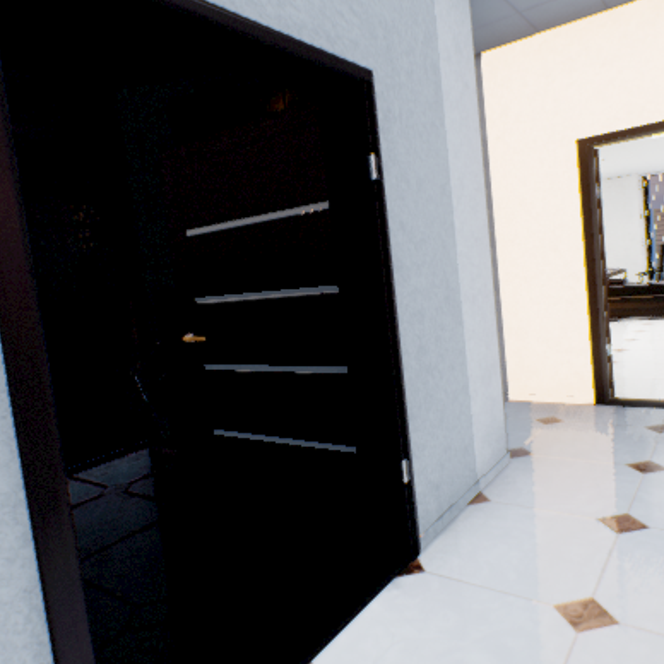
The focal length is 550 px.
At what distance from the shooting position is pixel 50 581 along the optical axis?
121 centimetres

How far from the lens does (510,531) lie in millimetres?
2593

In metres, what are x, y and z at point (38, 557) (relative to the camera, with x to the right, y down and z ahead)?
(-0.63, 0.48, 1.20)

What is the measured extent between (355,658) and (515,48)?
14.7ft

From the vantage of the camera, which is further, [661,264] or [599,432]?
[661,264]

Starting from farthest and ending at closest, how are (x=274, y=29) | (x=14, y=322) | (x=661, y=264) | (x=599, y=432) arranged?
(x=661, y=264)
(x=599, y=432)
(x=274, y=29)
(x=14, y=322)

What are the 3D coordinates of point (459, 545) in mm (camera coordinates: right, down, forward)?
(592, 975, 2528)

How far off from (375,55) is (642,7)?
2.78 meters

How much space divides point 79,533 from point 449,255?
2.57 meters

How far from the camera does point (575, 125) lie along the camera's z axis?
13.8ft

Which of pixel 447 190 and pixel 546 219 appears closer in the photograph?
pixel 447 190

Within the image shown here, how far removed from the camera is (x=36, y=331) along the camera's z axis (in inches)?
47.1

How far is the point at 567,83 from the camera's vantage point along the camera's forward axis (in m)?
4.20

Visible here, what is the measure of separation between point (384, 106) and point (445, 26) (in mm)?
919

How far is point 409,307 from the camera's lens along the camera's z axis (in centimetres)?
252

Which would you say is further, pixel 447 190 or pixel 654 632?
pixel 447 190

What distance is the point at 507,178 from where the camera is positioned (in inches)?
181

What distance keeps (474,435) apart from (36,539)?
2358mm

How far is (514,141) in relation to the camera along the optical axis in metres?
4.51

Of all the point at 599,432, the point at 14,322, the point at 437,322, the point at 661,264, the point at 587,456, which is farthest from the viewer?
the point at 661,264

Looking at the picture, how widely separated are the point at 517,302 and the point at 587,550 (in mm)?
2691

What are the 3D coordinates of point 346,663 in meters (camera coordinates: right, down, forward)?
(0.05, 1.11, 1.86)

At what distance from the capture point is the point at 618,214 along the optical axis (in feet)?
48.0
